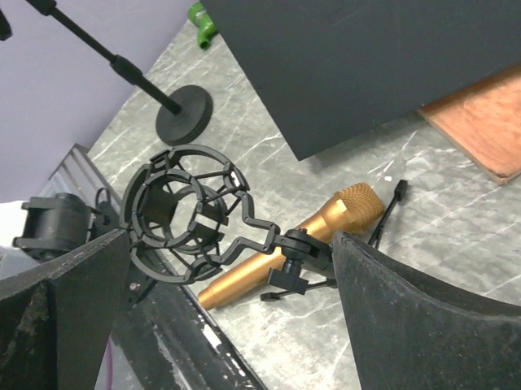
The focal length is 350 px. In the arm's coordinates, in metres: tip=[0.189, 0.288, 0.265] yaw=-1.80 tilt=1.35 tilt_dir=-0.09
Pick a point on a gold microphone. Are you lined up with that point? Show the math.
Gold microphone: at (354, 207)
Where the gripper would land if lowered vertically: (290, 268)
Offset right in the image ~ 0.010 m
Offset up in the image ~ 0.088 m
Image right, in the arm's axes = (cos(yaw), sin(yaw)) = (cos(-1.80), sin(-1.80)) = (-0.227, -0.974)
Image up, in the arm's axes = (-sin(yaw), cos(yaw)) = (0.974, -0.227)
Move = offset right * image right + offset up * image up = 0.010 * (-0.227, -0.974) + 0.088 * (0.974, -0.227) = (0.083, -0.030) m
Goal = tip + move = (0.189, 0.288) + (0.083, -0.030) = (0.272, 0.258) m
Length of the move = sqrt(0.083**2 + (-0.030)**2) = 0.088 m
Lined up (within 0.02 m)? 0.088 >= 0.02, so no
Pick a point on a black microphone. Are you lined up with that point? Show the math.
Black microphone: at (2, 32)
Where the gripper would land if lowered vertically: (290, 268)
Offset right in the image ~ -0.280 m
Offset up in the image ~ 0.268 m
Image right, in the arm's axes = (cos(yaw), sin(yaw)) = (cos(-1.80), sin(-1.80)) = (-0.227, -0.974)
Image up, in the arm's axes = (-sin(yaw), cos(yaw)) = (0.974, -0.227)
Move = offset right * image right + offset up * image up = -0.280 * (-0.227, -0.974) + 0.268 * (0.974, -0.227) = (0.325, 0.212) m
Goal = tip + move = (0.189, 0.288) + (0.325, 0.212) = (0.514, 0.500) m
Length of the move = sqrt(0.325**2 + 0.212**2) = 0.388 m
Lined up (within 0.02 m)? 0.388 >= 0.02, so no
